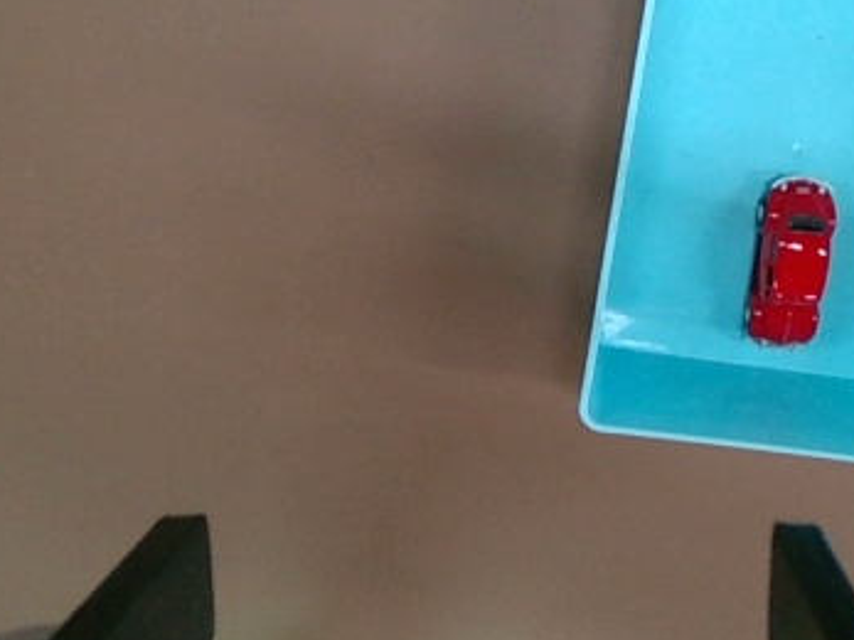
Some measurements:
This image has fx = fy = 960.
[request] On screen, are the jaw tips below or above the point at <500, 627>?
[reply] Above.
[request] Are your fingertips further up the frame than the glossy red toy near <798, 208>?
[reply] No.
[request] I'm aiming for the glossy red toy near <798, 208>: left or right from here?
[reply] Right.
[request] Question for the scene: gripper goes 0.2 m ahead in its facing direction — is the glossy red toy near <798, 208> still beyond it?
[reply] Yes.
